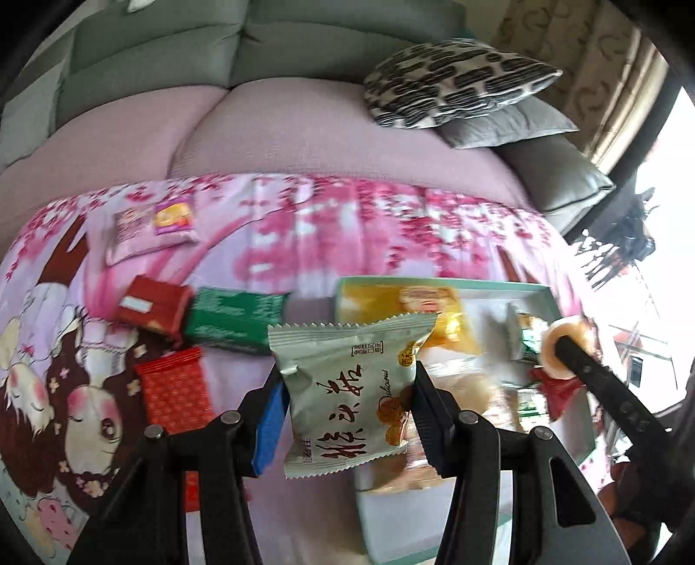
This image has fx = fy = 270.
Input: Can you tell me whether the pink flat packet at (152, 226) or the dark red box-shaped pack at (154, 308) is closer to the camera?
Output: The dark red box-shaped pack
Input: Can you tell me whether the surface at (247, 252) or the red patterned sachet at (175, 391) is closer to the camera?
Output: The red patterned sachet at (175, 391)
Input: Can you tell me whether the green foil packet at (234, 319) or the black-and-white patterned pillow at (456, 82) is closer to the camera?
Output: The green foil packet
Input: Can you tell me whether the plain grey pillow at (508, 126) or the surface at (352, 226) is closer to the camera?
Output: The surface at (352, 226)
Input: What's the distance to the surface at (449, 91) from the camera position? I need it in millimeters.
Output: 362 millimeters
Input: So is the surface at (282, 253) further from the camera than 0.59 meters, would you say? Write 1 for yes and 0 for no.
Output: 0
